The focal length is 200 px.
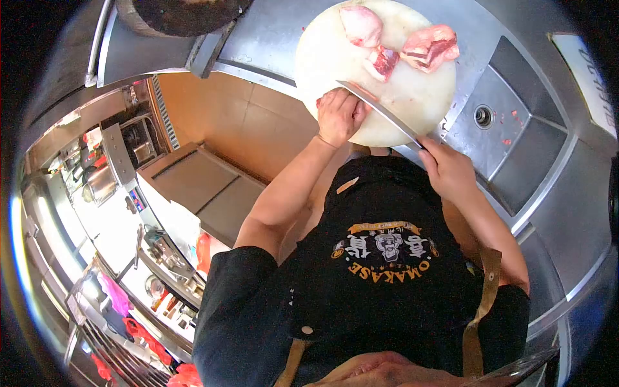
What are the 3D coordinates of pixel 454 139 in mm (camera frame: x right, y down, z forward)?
(562, -260, 669)

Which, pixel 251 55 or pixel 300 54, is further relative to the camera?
pixel 251 55

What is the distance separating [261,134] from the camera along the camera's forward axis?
1.44m

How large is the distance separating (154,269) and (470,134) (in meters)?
1.75

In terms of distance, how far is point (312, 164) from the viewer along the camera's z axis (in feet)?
1.30

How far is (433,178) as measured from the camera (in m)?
0.30

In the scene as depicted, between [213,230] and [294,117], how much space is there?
983 millimetres

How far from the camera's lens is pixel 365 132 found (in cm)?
45.4

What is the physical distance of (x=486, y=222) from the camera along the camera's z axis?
0.821 ft

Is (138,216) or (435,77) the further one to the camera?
(138,216)

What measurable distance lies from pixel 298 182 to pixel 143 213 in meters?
2.65

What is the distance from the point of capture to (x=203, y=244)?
1010 mm

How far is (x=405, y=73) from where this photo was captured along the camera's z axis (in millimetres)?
363

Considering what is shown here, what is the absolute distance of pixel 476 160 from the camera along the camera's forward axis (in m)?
0.67

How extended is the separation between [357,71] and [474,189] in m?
0.36

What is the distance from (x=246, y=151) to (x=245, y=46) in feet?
3.93

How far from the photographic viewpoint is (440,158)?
0.952ft

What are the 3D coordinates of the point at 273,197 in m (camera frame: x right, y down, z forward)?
(-0.090, -0.008, 0.365)

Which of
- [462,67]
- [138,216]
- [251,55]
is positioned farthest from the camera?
[138,216]

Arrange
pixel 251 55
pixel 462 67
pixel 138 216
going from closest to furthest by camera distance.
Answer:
pixel 462 67, pixel 251 55, pixel 138 216

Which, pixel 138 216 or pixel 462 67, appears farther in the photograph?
pixel 138 216

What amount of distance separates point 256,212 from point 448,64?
1.724 ft

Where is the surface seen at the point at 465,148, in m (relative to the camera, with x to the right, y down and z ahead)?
(0.613, -0.227, 0.658)
